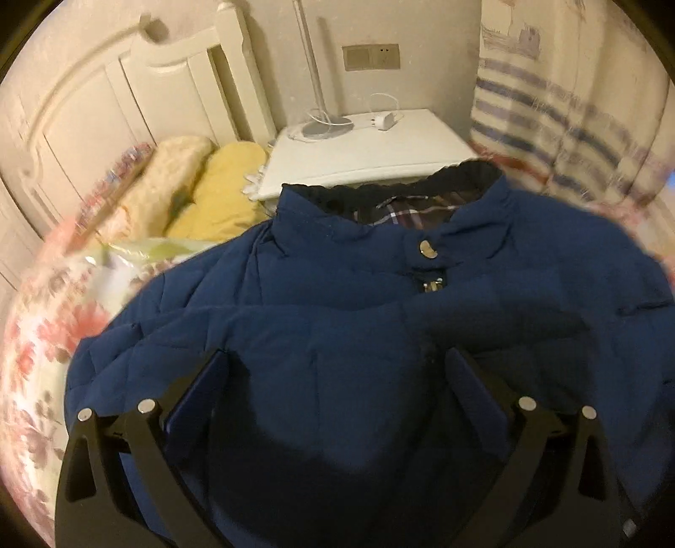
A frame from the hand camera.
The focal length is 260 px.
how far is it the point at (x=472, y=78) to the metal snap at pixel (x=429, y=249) 90.4 centimetres
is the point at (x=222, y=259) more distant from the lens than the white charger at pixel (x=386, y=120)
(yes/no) no
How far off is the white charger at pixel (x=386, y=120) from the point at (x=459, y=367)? 70.6 centimetres
